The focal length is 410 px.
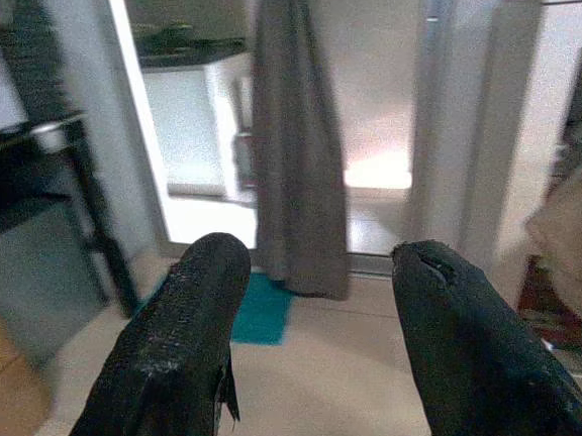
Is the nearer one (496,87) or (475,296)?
(475,296)

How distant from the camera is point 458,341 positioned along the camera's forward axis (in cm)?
6.9

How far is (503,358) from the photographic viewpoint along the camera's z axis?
0.061 metres

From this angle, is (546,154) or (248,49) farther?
(248,49)

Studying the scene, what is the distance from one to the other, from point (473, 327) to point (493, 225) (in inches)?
33.58

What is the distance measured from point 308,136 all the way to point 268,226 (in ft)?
0.941

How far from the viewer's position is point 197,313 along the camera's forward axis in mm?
66

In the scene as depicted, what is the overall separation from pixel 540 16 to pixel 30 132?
1028mm

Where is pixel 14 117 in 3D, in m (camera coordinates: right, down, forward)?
(-0.609, -0.221, 0.888)

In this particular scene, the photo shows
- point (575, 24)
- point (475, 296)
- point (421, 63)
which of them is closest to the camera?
point (475, 296)

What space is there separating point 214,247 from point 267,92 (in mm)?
963

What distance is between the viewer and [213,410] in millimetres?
71

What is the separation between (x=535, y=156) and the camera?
2.346ft

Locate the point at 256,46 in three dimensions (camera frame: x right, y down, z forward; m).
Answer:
(-0.083, -0.408, 0.979)

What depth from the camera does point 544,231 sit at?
52.1cm

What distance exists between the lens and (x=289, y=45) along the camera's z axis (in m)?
0.950

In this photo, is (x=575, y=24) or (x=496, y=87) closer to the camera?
(x=575, y=24)

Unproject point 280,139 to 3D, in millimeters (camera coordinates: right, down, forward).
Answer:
(-27, -197, 1039)

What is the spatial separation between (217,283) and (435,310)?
0.041 metres

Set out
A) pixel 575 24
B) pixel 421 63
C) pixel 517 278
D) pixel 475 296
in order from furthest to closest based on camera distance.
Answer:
1. pixel 421 63
2. pixel 517 278
3. pixel 575 24
4. pixel 475 296

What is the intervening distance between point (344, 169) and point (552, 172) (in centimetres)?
45.9

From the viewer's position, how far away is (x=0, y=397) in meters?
0.899

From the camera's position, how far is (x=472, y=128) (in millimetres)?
1049
